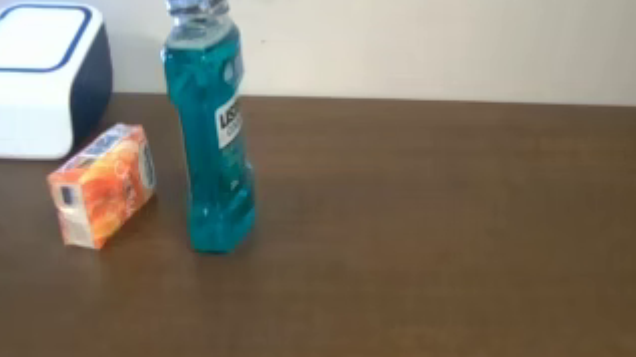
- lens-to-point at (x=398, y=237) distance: 0.43 meters
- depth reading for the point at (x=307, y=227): 0.44 meters
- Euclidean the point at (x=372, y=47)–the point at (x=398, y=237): 0.24 meters
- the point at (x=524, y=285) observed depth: 0.38 meters
